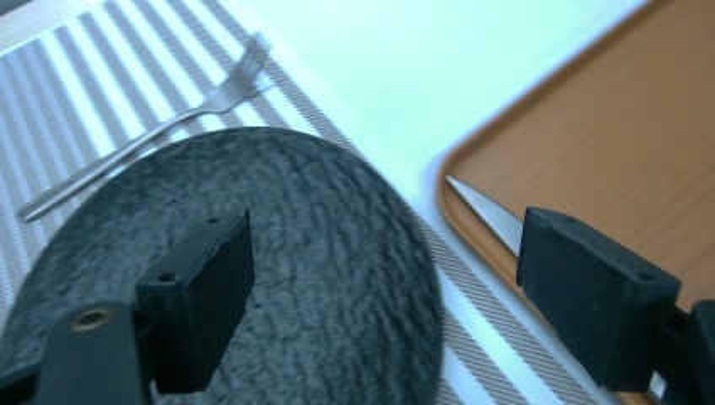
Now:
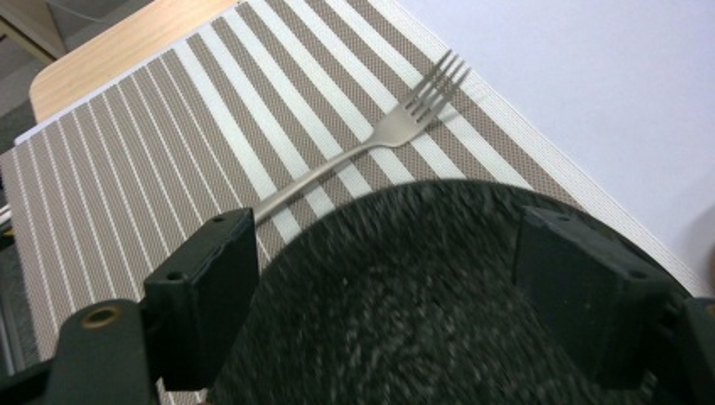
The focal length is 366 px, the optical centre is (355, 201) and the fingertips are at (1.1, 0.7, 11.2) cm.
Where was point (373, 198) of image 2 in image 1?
[195, 139]
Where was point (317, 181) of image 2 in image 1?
[150, 141]
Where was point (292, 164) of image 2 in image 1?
[132, 128]
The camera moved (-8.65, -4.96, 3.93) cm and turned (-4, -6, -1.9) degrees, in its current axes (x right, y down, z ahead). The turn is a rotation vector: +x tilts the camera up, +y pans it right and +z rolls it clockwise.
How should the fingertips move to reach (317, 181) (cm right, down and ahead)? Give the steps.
Same point in image 1: (150, 141)
Lens distortion: small
Without the rotation = (150, 141) rotated by (4, 6, 1.9) degrees = (198, 112)
Disparity in x = 198 - 317 = -119 px
Pixels from centre = 198 - 355 = -157 px
Depth = (focal length * move right - pixels from centre * move ahead) / disparity = (366 * (-8.65) - (-157) * 3.93) / (-119) = (-3165.9 - (-617.01)) / (-119) = -2548.89 / (-119) = 21.4 cm
Right of the camera = (x - centre x) * depth / focal length = (317 - 355) * 21.4 / 366 = -2.2 cm
Down from the camera = (y - centre y) * depth / focal length = (181 - 201) * 21.4 / 366 = -1.2 cm
Offset = (right, down, depth) - fingertips = (-2.2, -1.2, 21.4) - (1.1, 0.7, 11.2) = (-3.3, -1.9, 10.2) cm
Between the fingers? no
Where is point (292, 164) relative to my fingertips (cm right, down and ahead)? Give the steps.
Same point in image 1: (132, 128)
Lens distortion: small
Without the rotation = (132, 128) rotated by (4, 6, 1.9) degrees = (181, 99)
Disparity in x = 181 - 292 = -111 px
Pixels from centre = 181 - 355 = -174 px
Depth = (focal length * move right - pixels from centre * move ahead) / disparity = (366 * (-8.65) - (-174) * 3.93) / (-111) = (-3165.9 - (-683.82)) / (-111) = -2482.08 / (-111) = 22.4 cm
Right of the camera = (x - centre x) * depth / focal length = (292 - 355) * 22.4 / 366 = -3.9 cm
Down from the camera = (y - centre y) * depth / focal length = (164 - 201) * 22.4 / 366 = -2.3 cm
Offset = (right, down, depth) - fingertips = (-3.9, -2.3, 22.4) - (1.1, 0.7, 11.2) = (-5.0, -3.0, 11.2) cm
Between the fingers? no
